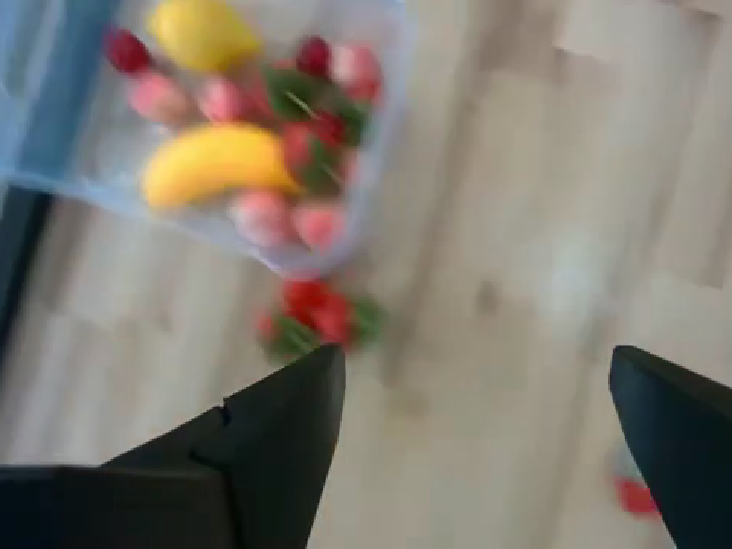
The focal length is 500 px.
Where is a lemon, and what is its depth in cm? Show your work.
Position in the image: (203, 31)
Edge pixels: (153, 37), (260, 37)
Apparent size = 260 - 153 = 107 px
Physical size: about 5.8 cm
Distance = focal length * physical size / apparent size = 500 * 5.8 / 107 = 27.1 cm
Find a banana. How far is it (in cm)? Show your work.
Position in the image: (217, 162)
Edge pixels: (144, 172), (282, 153)
Apparent size = sqrt((282 - 144)^2 + (172 - 153)^2) = 139 px
Physical size: about 7.9 cm
Distance = focal length * physical size / apparent size = 500 * 7.9 / 139 = 28.4 cm
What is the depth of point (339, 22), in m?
0.30
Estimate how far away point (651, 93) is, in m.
0.29
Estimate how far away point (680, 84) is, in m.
0.29
